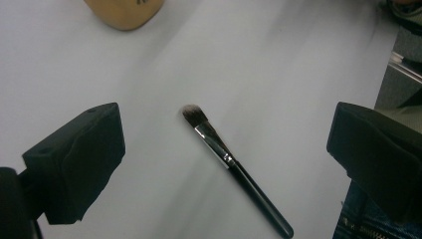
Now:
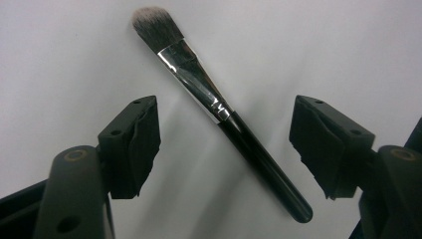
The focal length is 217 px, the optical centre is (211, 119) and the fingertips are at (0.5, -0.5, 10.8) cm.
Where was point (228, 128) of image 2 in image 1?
[235, 171]
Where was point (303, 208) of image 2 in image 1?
[285, 227]
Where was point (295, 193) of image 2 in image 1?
[279, 216]
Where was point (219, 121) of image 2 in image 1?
[229, 167]
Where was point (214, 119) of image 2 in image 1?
[225, 166]
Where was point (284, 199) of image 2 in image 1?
[271, 220]
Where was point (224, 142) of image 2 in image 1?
[231, 182]
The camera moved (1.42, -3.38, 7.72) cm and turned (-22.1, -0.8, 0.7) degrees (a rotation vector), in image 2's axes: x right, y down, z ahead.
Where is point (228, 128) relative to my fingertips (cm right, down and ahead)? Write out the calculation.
Same point in image 1: (235, 171)
Lens distortion: small
With the camera's turn undone = (235, 171) rotated by (22.1, 0.8, -0.7) degrees = (238, 86)
Disparity in y = 86 − 128 = -42 px
Pixels from centre = 86 − 119 = -33 px
Depth = (focal length × move down − pixels from centre × move ahead) / disparity = (217 × (-3.38) − (-33) × 7.72) / (-42) = (-733.46 − (-254.76)) / (-42) = -478.7 / (-42) = 11.4 cm
Right of the camera = (x − centre x) × depth / focal length = (228 − 211) × 11.4 / 217 = 0.9 cm
Down from the camera = (y − centre y) × depth / focal length = (128 − 119) × 11.4 / 217 = 0.5 cm
From the fingertips = (right, down, depth) − fingertips = (0.9, 0.5, 11.4) − (0.5, -0.5, 10.8) = (0.4, 1.0, 0.6) cm
If I closed now, would that point be between the fingertips? maybe
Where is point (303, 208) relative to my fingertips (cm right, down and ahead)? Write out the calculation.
Same point in image 1: (285, 227)
Lens distortion: small
With the camera's turn undone = (285, 227) rotated by (22.1, 0.8, -0.7) degrees = (281, 135)
Disparity in y = 135 − 208 = -73 px
Pixels from centre = 135 − 119 = 16 px
Depth = (focal length × move down − pixels from centre × move ahead) / disparity = (217 × (-3.38) − 16 × 7.72) / (-73) = (-733.46 − 123.52) / (-73) = -856.98 / (-73) = 11.7 cm
Right of the camera = (x − centre x) × depth / focal length = (303 − 211) × 11.7 / 217 = 5.0 cm
Down from the camera = (y − centre y) × depth / focal length = (208 − 119) × 11.7 / 217 = 4.8 cm
From the fingertips = (right, down, depth) − fingertips = (5.0, 4.8, 11.7) − (0.5, -0.5, 10.8) = (4.5, 5.3, 0.9) cm
If I closed now, would that point be between the fingertips? no
